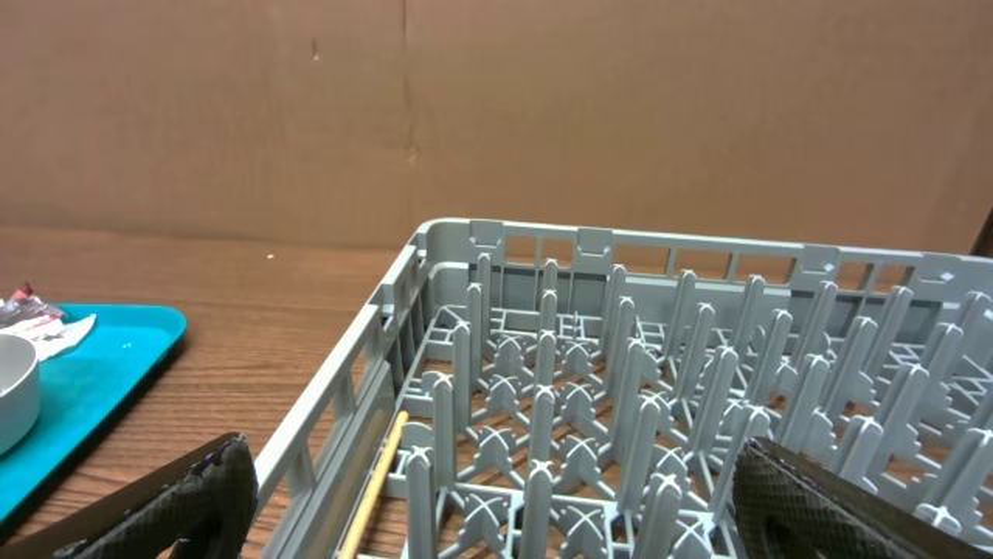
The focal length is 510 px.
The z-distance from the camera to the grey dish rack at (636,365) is 310 mm.
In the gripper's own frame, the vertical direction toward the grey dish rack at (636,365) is down.
